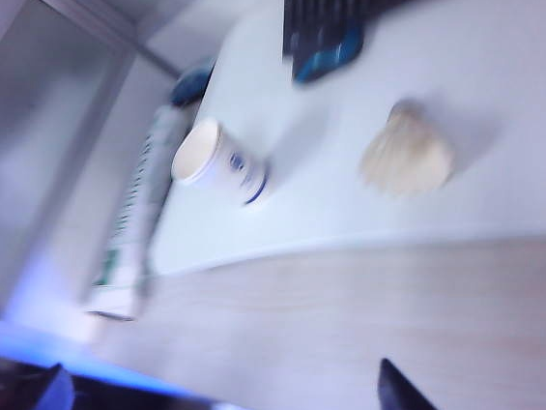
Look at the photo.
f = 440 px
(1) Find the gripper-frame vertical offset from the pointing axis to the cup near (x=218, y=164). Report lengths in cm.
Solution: You'd move 11.6 centimeters down.
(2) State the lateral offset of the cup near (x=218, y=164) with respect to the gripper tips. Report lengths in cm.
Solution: Around 4.5 centimeters to the left.
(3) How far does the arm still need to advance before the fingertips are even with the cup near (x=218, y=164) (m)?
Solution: About 0.318 meters, forward only.
